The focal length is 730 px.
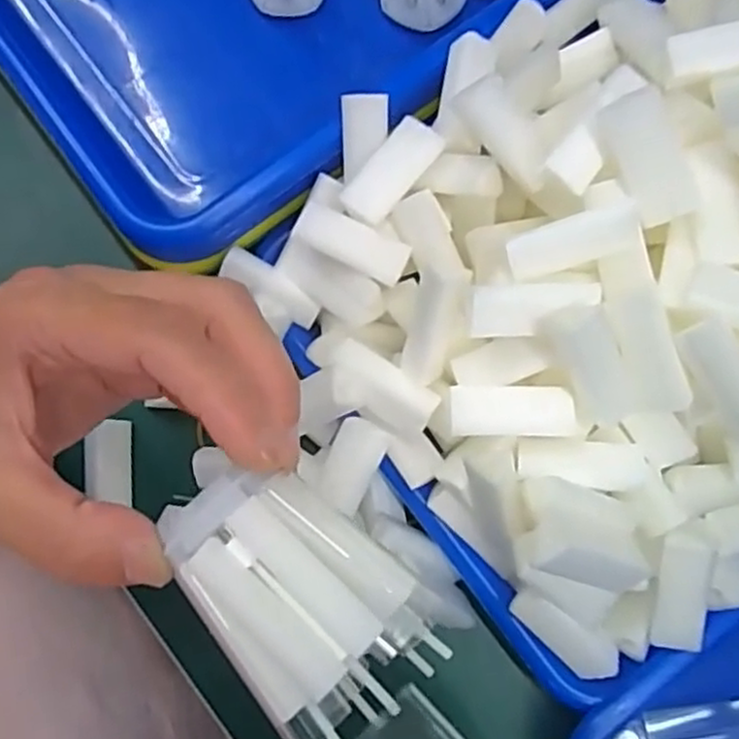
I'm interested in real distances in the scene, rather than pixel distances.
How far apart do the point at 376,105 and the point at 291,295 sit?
85 mm

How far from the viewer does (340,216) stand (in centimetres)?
28.5

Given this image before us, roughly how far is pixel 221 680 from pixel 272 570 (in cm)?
16.9

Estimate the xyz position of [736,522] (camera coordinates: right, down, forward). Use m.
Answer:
(0.143, 0.059, 0.285)

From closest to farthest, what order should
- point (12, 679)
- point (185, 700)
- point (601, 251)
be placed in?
point (12, 679), point (601, 251), point (185, 700)

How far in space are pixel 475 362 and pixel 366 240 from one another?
0.064 meters

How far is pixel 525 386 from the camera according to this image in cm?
27.5

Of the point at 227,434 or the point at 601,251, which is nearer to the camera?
the point at 227,434

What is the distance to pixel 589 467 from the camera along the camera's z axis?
27.3 cm

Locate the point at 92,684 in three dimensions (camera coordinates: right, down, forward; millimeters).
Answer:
(-99, 113, 262)

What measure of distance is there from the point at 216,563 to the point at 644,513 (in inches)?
6.82

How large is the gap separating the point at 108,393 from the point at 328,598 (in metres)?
0.107

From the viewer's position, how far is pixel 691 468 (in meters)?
0.289

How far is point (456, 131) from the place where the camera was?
291mm

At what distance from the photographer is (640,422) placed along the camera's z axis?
0.281m

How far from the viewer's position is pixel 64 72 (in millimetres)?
380

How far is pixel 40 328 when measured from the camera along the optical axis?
0.179m

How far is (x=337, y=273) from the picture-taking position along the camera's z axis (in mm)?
289

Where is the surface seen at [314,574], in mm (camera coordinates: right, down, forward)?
(-13, 49, 176)

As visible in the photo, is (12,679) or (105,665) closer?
(12,679)

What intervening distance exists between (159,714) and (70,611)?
0.072 metres

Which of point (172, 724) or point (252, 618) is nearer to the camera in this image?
point (252, 618)

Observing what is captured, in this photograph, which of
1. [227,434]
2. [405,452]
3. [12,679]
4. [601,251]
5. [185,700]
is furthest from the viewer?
[185,700]
